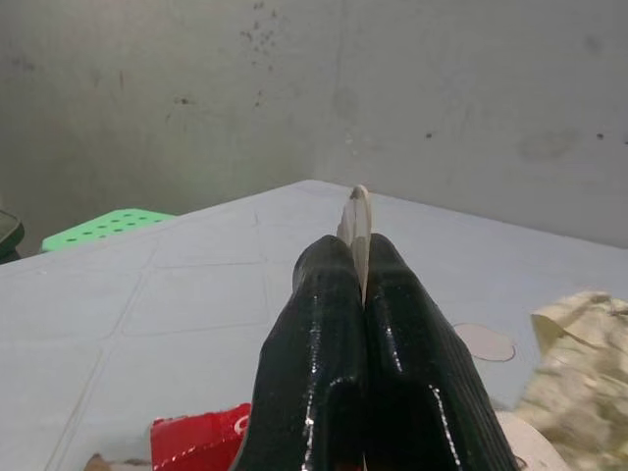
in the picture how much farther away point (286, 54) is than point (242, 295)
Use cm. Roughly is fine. 48 cm.
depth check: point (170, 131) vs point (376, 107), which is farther Point (170, 131).
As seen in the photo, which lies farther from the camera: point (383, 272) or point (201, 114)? Point (201, 114).
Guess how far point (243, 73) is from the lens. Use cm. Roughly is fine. 87 cm.
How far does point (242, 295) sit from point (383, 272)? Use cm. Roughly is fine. 30 cm.
